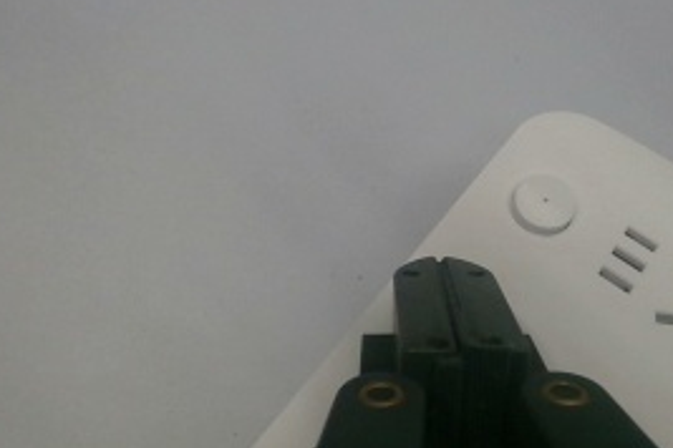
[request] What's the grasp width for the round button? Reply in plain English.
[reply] The estimated width of the round button is 0.6 inches.
